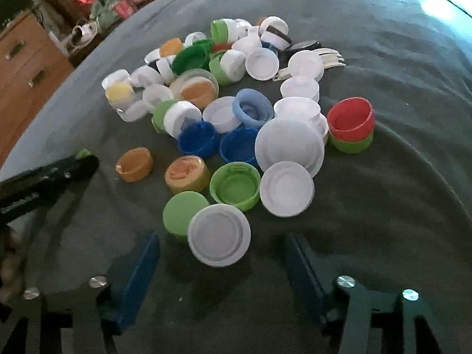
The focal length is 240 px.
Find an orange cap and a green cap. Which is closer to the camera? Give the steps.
Orange cap: pixel (187, 174), depth ≈ 15.7 cm
Green cap: pixel (183, 212), depth ≈ 13.6 cm
Depths: 13.6 < 15.7
Closer to the camera: green cap
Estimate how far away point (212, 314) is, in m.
0.110
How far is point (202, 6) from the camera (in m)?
0.398
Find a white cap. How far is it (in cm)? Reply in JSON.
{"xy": [219, 235], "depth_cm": 11.6}
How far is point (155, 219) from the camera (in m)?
0.157
